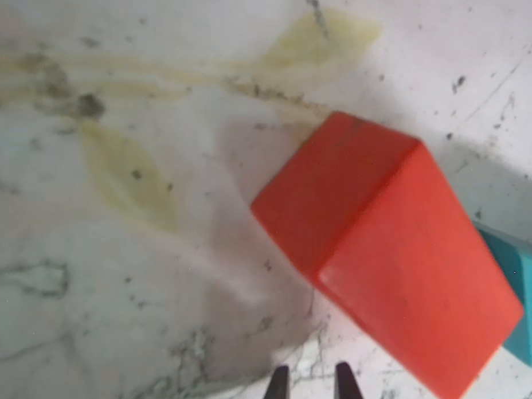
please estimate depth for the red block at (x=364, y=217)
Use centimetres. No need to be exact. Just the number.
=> 6
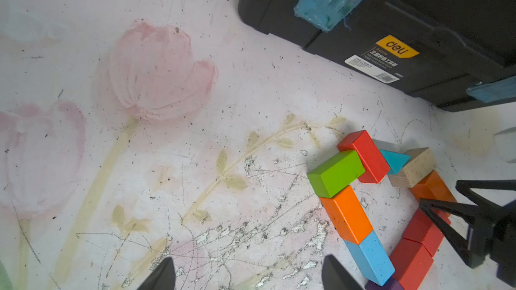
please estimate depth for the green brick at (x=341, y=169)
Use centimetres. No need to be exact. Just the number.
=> 26
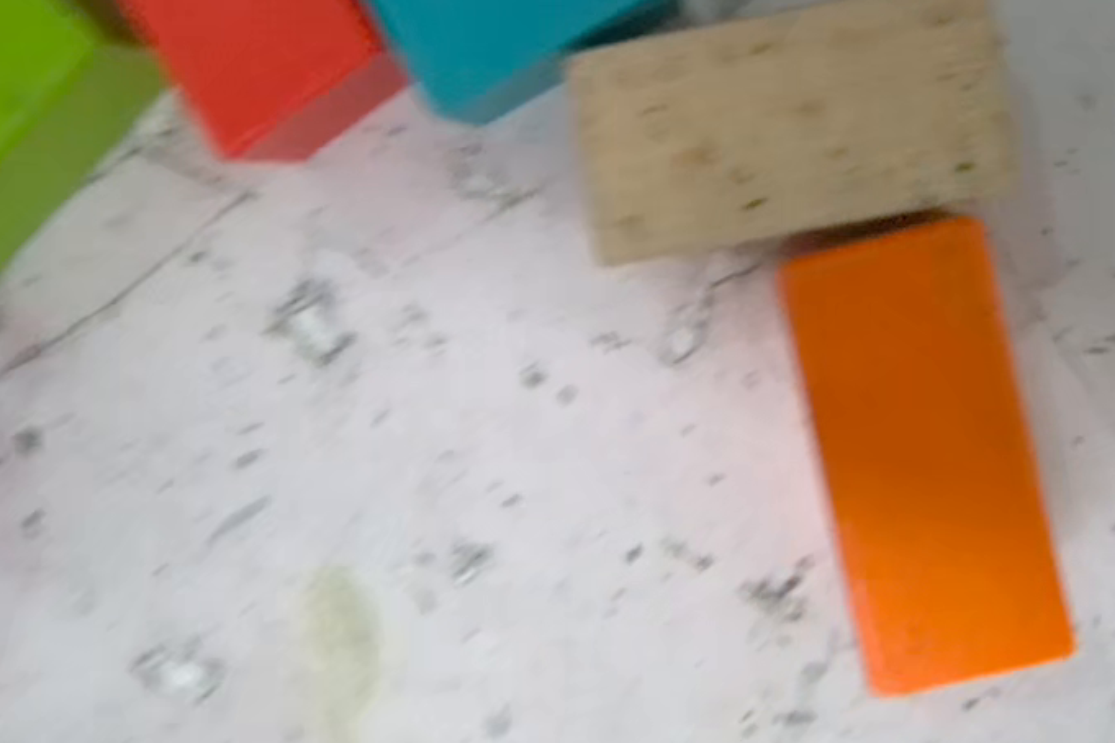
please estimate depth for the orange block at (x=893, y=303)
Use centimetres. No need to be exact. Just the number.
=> 15
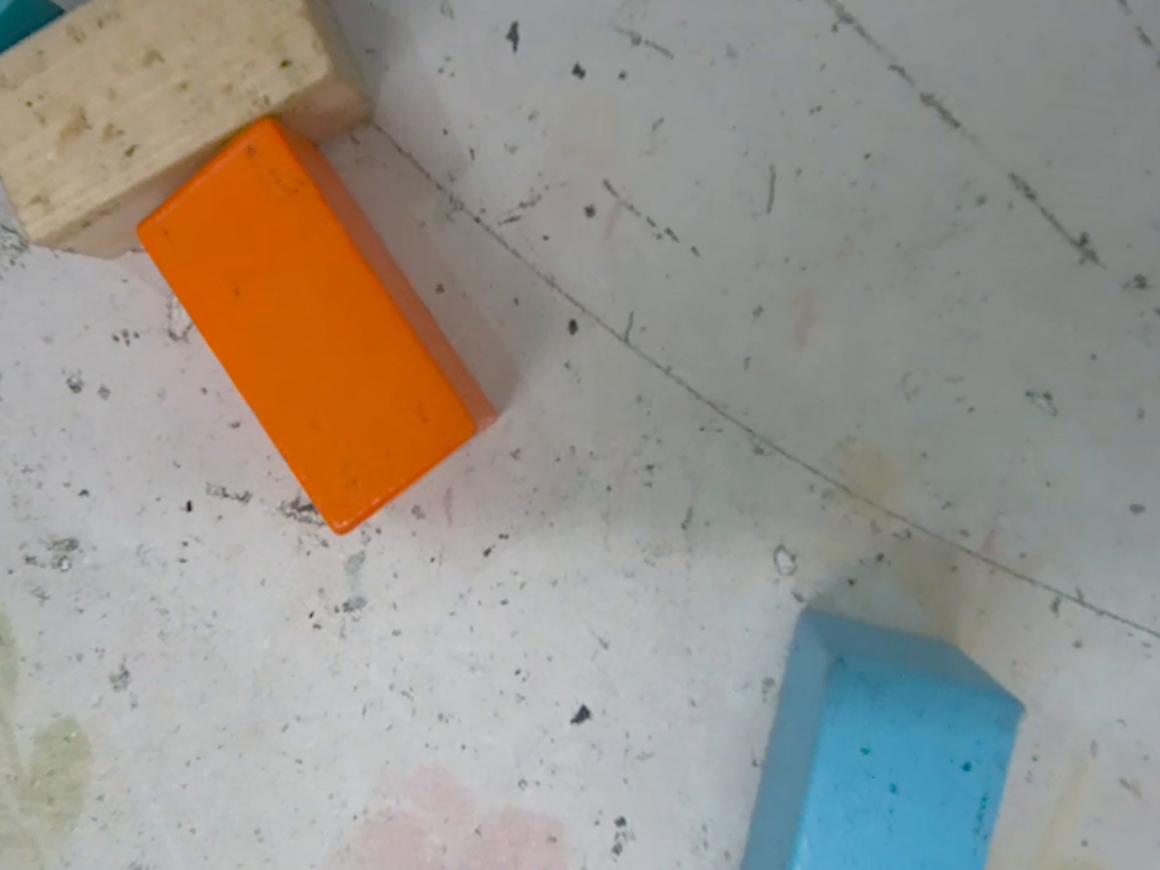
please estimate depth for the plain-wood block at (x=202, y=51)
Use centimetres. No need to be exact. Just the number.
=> 16
